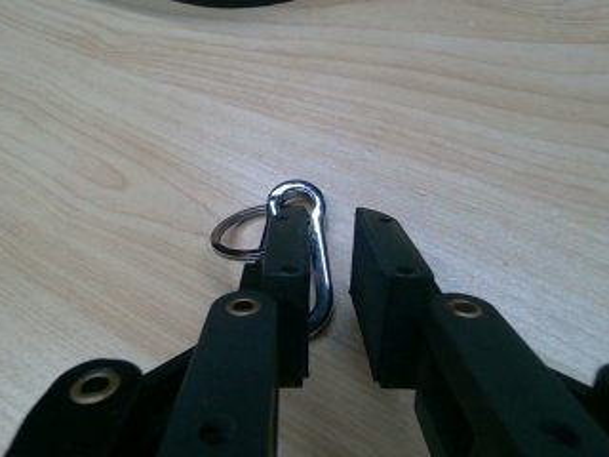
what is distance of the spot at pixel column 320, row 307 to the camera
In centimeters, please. 10.3
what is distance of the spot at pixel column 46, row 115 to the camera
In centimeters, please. 16.8
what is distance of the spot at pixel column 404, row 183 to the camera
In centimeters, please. 13.4
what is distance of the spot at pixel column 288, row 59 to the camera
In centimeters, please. 16.7
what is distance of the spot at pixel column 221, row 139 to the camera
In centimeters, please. 15.1
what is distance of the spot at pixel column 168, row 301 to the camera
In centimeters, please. 12.3
